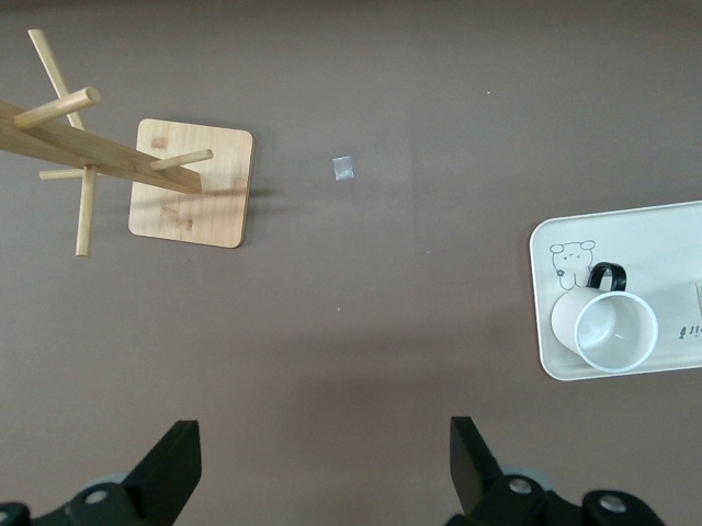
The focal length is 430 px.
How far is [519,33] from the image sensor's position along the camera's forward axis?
552 mm

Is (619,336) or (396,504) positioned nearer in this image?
(619,336)

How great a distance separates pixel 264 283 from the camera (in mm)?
588

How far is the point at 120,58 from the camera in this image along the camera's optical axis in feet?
1.90

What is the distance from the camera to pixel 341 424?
59.5 centimetres

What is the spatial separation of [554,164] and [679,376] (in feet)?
1.09

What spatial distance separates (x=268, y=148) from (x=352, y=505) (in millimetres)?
515

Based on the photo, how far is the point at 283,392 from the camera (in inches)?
23.47

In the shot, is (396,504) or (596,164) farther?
(396,504)

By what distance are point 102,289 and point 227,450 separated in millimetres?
291

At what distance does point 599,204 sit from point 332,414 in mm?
460

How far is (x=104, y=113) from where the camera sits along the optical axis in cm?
58.5

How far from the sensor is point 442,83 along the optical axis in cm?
56.1

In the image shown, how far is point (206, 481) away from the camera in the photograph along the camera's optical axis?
0.61 meters

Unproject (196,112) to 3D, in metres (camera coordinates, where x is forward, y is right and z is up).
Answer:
(0.578, -0.216, 0.213)

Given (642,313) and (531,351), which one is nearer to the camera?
(642,313)

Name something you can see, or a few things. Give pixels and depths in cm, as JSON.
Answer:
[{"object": "white cup", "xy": [614, 327], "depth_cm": 56.6}, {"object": "cream tray", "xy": [658, 235], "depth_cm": 55.9}, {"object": "wooden cup rack", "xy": [188, 181], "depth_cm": 53.8}]

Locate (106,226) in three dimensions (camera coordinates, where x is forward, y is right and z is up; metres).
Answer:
(0.594, -0.349, 0.058)
